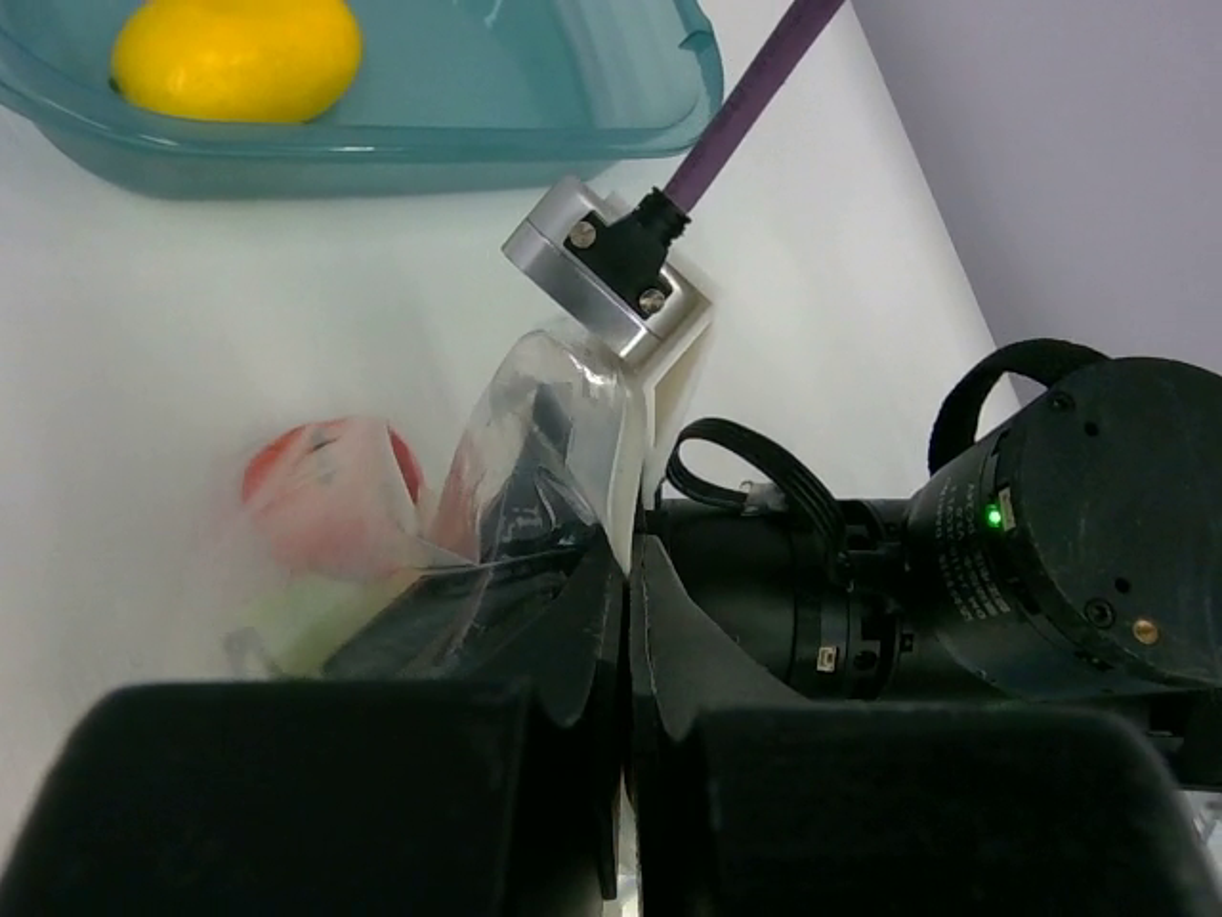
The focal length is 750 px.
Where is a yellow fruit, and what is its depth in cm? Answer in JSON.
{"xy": [277, 62], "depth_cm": 31.0}
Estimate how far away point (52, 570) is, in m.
0.271
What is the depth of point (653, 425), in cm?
15.7
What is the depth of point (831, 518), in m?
0.183
